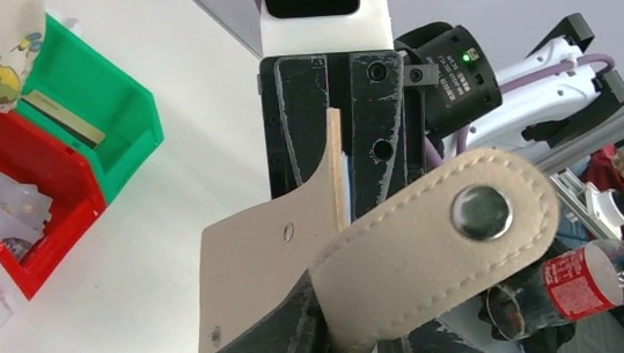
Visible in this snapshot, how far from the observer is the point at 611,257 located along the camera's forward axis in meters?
0.729

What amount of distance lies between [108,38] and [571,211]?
125.6cm

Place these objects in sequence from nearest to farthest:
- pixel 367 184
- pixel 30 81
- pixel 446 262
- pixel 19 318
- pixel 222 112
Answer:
pixel 446 262
pixel 367 184
pixel 19 318
pixel 30 81
pixel 222 112

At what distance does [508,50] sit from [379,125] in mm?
679

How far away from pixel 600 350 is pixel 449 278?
3323mm

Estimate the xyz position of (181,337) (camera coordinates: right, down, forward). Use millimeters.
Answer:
(-138, 171, 537)

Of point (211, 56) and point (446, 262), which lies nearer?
point (446, 262)

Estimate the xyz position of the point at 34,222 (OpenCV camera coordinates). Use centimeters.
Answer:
(-26.2, 4.5, 49.7)

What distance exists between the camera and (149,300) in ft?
1.769

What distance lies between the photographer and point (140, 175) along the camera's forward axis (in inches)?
23.95

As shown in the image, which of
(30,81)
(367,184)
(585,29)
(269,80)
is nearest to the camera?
(367,184)

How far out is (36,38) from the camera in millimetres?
399

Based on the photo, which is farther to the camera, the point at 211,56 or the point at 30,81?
the point at 211,56

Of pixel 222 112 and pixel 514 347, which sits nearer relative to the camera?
pixel 222 112

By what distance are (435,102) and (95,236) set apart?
403mm

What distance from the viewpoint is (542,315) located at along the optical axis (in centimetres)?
79.9

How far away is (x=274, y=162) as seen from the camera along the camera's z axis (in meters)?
0.228

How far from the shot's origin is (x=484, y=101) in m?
0.290

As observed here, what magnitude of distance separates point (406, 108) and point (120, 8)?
0.606m

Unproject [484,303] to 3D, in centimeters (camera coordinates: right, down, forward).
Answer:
(31.2, 23.0, 87.0)

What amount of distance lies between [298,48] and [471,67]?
0.376ft

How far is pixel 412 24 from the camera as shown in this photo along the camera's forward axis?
816mm

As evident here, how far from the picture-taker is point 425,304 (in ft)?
0.309
